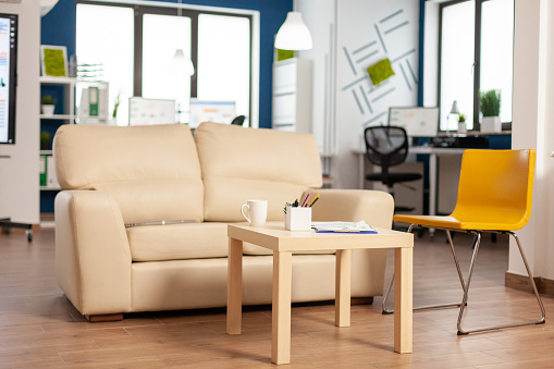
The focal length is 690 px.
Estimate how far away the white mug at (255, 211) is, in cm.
259.6
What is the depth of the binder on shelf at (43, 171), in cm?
669.9
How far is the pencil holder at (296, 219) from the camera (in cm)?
247.1
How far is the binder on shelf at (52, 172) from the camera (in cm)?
671.9
